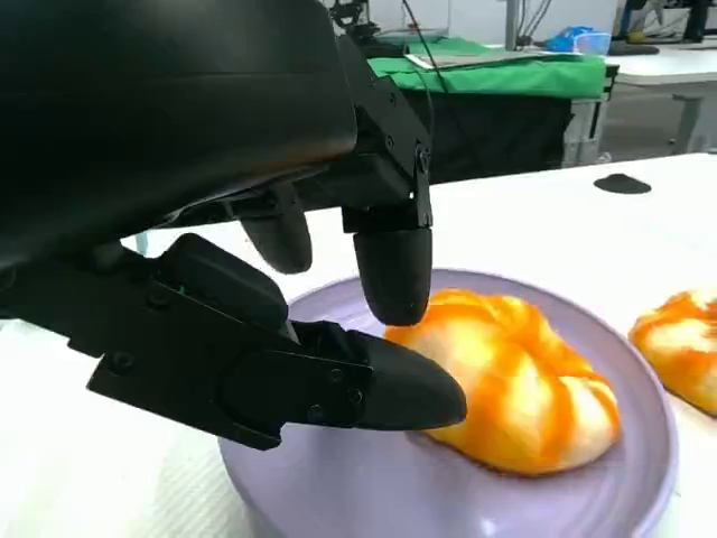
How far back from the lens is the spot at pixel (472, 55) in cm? 94 centimeters from the camera.
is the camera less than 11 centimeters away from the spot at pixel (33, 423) no
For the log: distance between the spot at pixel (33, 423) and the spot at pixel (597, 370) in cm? Best guess: 29 centimeters.
